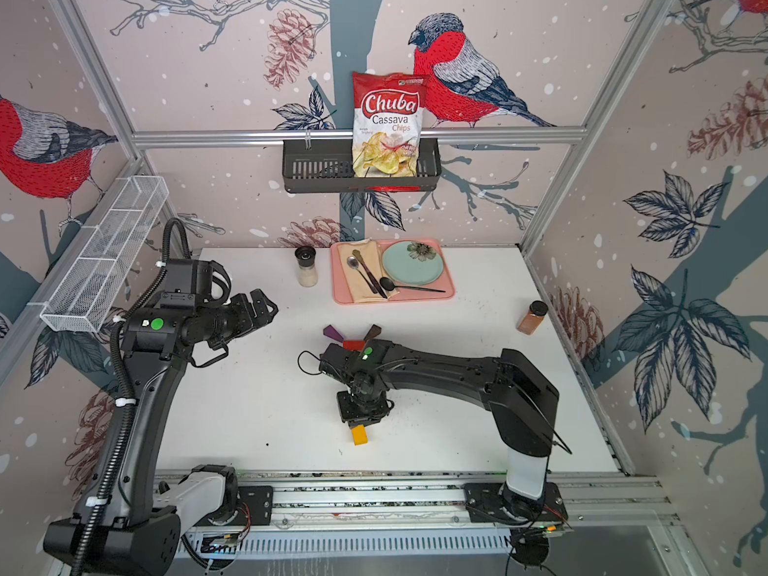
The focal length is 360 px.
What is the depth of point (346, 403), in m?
0.744
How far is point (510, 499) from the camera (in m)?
0.669
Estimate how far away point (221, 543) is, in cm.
71.6
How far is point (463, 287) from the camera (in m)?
1.119
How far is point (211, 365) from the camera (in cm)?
55.3
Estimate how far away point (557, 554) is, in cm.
69.9
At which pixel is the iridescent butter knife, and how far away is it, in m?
(381, 291), 1.104 m
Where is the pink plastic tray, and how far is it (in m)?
(375, 271), 1.153 m
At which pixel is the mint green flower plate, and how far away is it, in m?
(403, 263), 1.174 m
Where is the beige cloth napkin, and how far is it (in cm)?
(360, 290), 110.6 cm
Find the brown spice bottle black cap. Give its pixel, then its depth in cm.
(528, 324), 97.6 cm
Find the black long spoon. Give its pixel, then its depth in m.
(386, 283), 1.108 m
